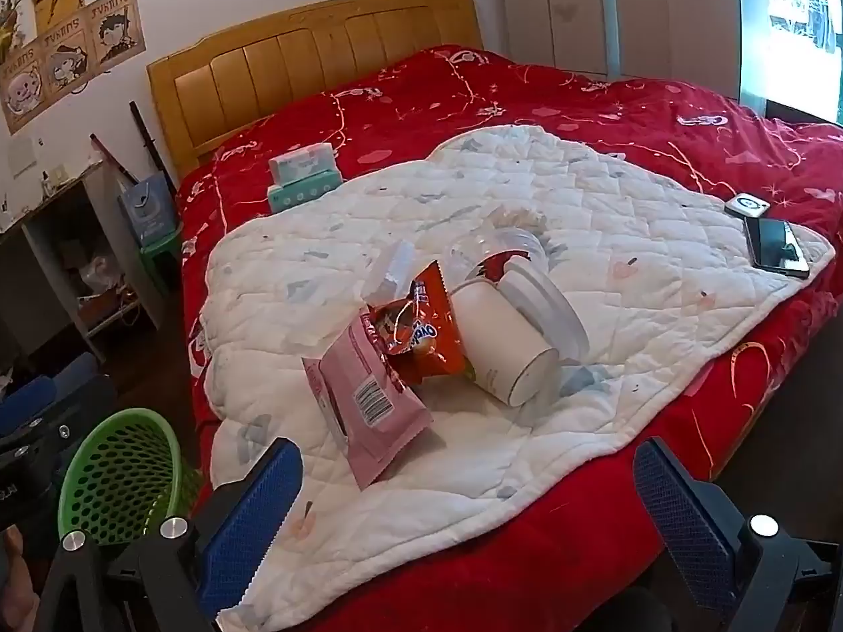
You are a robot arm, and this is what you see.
In OpenGL-style texture coordinates with v = 0 at the bottom of the image, which has the smaller v, the white paper cup or the phone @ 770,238?
the white paper cup
Suppose the pink packet @ 374,415 slid a tiny bit left within the picture. Would its on-screen distance from the white paper cup grow?
yes
To slide the green basket @ 130,479 toward the centre of the photo, which side of it should I push, left or right?
left
With y growing downward, would a filter keeping objects whose y is greater than the y of the pink packet @ 374,415 keep the phone?
no
To bring the pink packet @ 374,415 toward the phone, should the gripper drag it leftward in the image?
no
If this photo were rotated 90 degrees counterclockwise, would the green basket @ 130,479 end up nearer the top or bottom?
bottom
